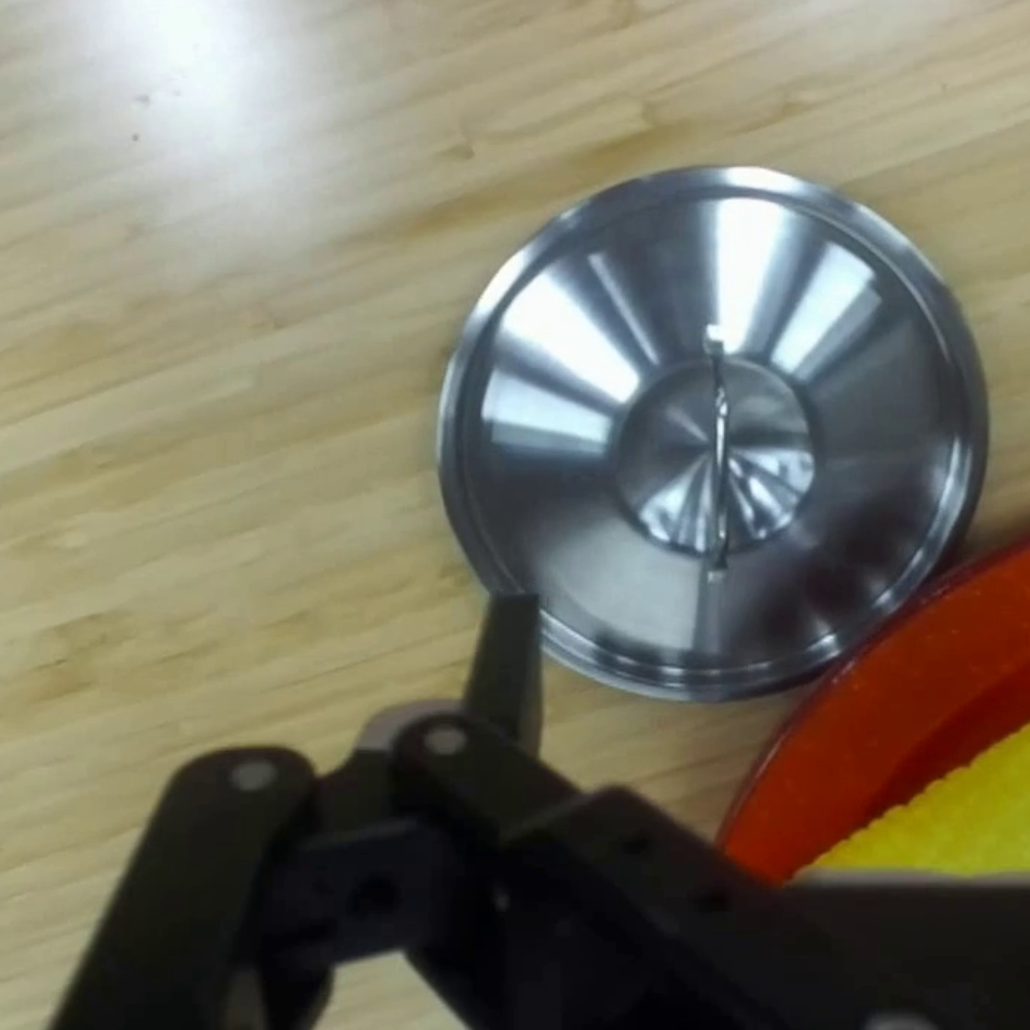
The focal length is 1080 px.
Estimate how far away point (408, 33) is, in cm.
21.9
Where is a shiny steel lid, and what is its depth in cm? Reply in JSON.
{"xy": [717, 421], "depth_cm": 24.5}
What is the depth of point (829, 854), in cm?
27.0
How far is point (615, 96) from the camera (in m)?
0.226
